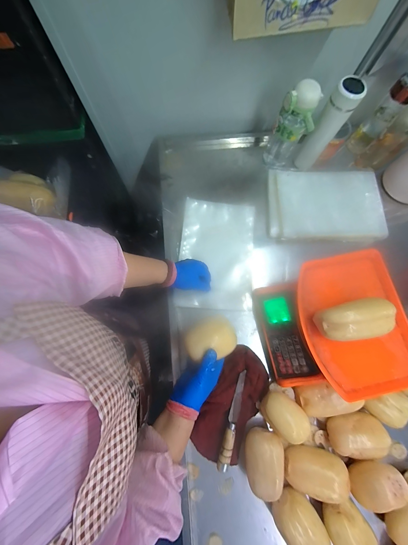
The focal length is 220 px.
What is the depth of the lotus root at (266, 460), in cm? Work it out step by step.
Endpoints: (265, 429), (265, 502)
Physical span ≈ 16.1 cm
Span in pixels = 502 - 429 = 73 px
Depth = focal length × physical span / span in pixels = 220 × 16.1 / 73 = 48.5 cm
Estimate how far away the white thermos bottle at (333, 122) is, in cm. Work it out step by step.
Endpoints: (359, 78), (295, 167)
Physical span ≈ 29.4 cm
Span in pixels = √((359 - 295)² + (167 - 78)²) = 110 px
Depth = focal length × physical span / span in pixels = 220 × 29.4 / 110 = 58.8 cm
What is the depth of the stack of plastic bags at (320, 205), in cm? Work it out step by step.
Endpoints: (268, 205), (383, 206)
Physical span ≈ 32.9 cm
Span in pixels = √((383 - 268)² + (206 - 205)²) = 115 px
Depth = focal length × physical span / span in pixels = 220 × 32.9 / 115 = 62.9 cm
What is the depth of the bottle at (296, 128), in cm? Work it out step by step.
Endpoints: (312, 79), (279, 167)
Physical span ≈ 25.6 cm
Span in pixels = √((312 - 279)² + (167 - 79)²) = 94 px
Depth = focal length × physical span / span in pixels = 220 × 25.6 / 94 = 59.9 cm
